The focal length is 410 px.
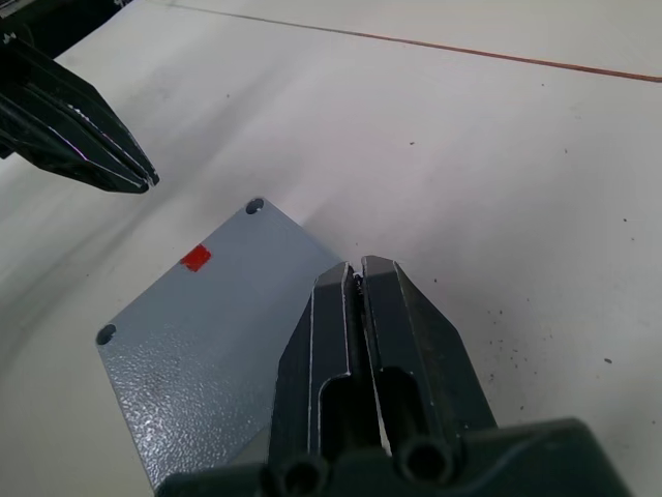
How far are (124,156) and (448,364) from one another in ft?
0.397

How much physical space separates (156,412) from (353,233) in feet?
0.336

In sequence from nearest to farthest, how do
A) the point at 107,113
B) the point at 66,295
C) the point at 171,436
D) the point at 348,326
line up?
1. the point at 348,326
2. the point at 171,436
3. the point at 107,113
4. the point at 66,295

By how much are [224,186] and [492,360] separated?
15.5cm

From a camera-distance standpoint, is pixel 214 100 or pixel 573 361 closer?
pixel 573 361

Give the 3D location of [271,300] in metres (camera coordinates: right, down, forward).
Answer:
(-0.017, 0.016, 0.114)

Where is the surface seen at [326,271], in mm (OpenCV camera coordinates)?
(-1, 7, 106)

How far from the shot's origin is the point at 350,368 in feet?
0.209

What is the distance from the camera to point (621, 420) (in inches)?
4.57

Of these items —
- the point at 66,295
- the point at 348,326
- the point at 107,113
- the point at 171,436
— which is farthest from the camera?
the point at 66,295

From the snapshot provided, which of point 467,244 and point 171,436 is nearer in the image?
point 171,436

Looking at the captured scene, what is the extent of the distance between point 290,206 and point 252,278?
0.079 meters

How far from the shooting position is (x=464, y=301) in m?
0.146

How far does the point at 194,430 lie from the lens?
98mm

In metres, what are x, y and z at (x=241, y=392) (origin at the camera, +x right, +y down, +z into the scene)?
(-0.022, 0.037, 0.100)

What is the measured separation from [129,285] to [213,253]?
0.310 feet

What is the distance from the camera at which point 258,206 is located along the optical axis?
0.140m

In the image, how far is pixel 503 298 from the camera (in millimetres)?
144

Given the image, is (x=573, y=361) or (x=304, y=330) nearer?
(x=304, y=330)

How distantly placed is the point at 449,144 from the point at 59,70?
0.162 meters

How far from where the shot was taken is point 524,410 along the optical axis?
0.122 meters

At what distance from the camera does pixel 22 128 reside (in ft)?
0.430

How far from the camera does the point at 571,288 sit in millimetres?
141
